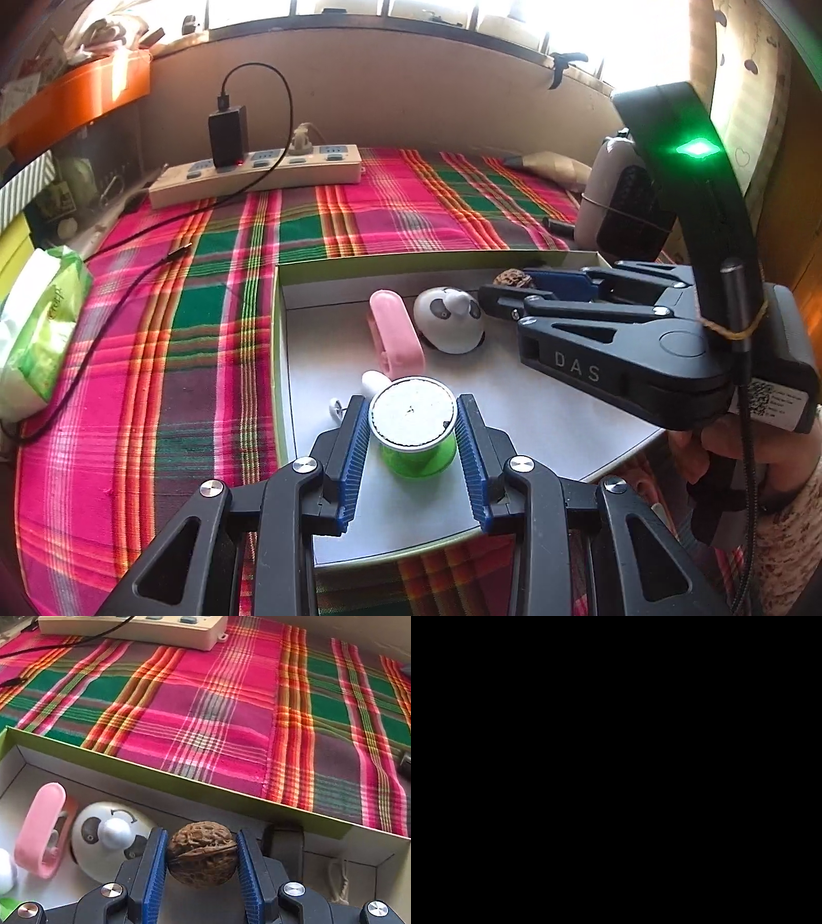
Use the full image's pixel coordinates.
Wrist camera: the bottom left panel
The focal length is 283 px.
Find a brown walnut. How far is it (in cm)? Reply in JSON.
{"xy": [203, 855], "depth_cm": 10.5}
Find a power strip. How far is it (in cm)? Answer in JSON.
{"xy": [134, 625], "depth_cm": 28.2}
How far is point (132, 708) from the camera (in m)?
0.213
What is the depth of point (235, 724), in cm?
20.3
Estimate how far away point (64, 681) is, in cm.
24.1
